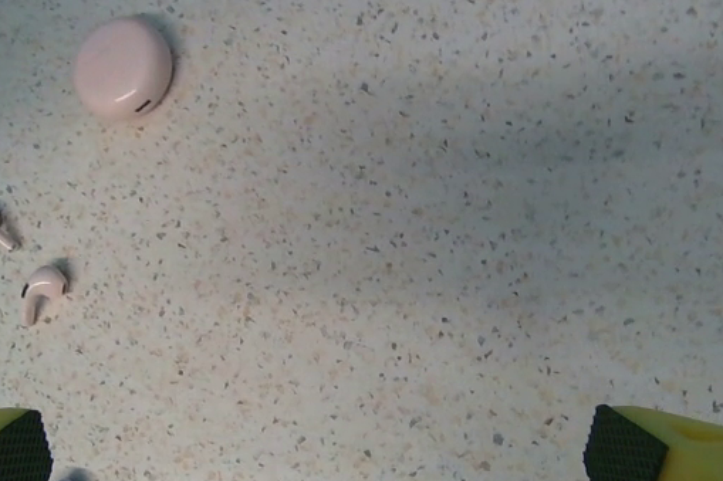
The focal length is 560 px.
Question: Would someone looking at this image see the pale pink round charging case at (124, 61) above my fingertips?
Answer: Yes.

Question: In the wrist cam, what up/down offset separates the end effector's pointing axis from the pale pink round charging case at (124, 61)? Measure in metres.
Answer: Around 0.030 m up, I think.

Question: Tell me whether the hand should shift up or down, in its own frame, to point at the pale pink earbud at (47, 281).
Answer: You'd move down.

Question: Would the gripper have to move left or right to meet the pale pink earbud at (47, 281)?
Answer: It's left for the pale pink earbud at (47, 281).

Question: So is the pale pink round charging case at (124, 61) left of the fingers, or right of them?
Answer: Confirmed: left.

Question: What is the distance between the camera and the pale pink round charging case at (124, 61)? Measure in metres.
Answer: Somewhere near 0.251 m.

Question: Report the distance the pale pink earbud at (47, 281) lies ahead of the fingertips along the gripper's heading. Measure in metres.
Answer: 0.148 m ahead.

